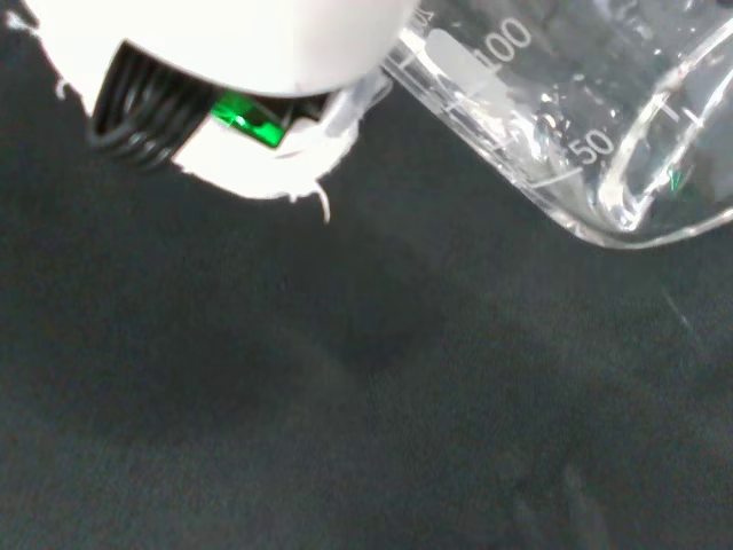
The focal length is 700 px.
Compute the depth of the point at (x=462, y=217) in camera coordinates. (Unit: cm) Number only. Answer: 24.1
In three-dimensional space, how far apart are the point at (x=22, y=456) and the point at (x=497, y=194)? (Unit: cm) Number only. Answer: 17.8
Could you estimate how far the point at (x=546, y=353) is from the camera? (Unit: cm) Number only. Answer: 23.0
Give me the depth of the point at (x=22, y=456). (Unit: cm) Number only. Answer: 22.4
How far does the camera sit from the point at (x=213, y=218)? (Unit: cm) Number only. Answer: 24.2
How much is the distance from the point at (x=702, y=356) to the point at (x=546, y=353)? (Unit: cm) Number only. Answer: 5.0
